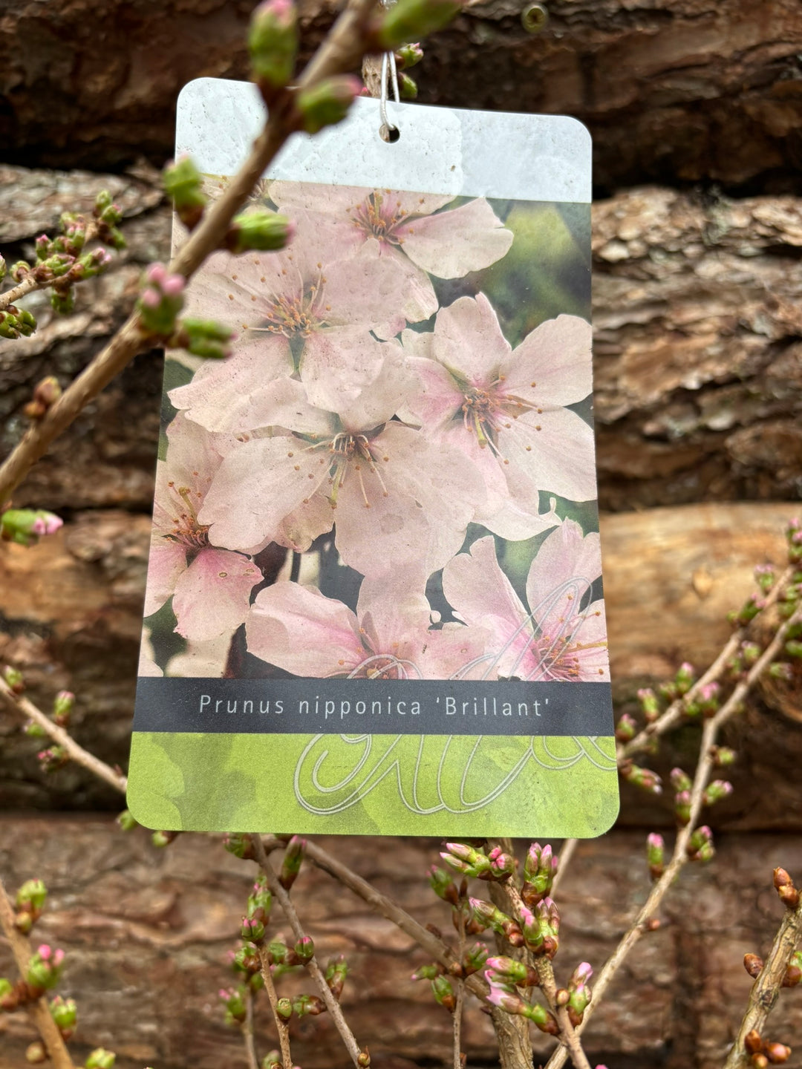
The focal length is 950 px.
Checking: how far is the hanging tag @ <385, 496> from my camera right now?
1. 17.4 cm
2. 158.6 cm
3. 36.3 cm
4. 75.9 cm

1.

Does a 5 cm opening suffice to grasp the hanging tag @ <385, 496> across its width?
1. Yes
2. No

2.

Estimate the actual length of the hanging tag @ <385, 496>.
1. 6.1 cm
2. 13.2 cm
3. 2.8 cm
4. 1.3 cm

2.

